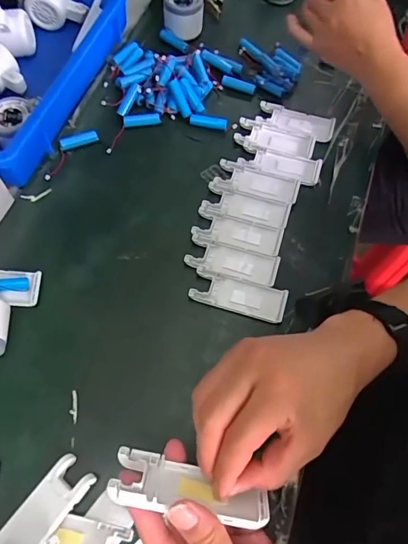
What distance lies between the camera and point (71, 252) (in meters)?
0.50

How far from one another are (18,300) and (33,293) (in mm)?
18

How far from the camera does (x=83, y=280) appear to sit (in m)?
0.49

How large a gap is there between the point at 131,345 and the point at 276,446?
0.756 ft

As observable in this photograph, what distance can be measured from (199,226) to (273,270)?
104mm

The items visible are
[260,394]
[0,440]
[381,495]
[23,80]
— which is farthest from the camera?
[23,80]

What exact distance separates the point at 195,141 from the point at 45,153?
0.645ft

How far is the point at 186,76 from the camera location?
0.58 meters

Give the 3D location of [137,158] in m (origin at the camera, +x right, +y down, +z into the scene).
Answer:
(-0.089, -0.153, 0.572)

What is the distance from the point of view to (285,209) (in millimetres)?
527

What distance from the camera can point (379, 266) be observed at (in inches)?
43.75

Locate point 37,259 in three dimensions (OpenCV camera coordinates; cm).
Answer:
(-19.1, -1.5, 48.8)

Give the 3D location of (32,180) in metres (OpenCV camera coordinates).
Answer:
(-0.215, -0.114, 0.531)

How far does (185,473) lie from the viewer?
0.30 metres

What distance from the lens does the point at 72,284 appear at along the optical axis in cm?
48.9

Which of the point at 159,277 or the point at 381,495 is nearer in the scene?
the point at 381,495

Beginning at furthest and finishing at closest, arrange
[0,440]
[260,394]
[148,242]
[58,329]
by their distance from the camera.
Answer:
[148,242]
[58,329]
[0,440]
[260,394]

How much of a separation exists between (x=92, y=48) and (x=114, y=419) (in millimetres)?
504

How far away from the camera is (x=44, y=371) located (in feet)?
1.45

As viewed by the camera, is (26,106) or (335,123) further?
(335,123)

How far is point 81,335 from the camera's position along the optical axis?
1.521 feet

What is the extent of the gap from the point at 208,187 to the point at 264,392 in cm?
33.4
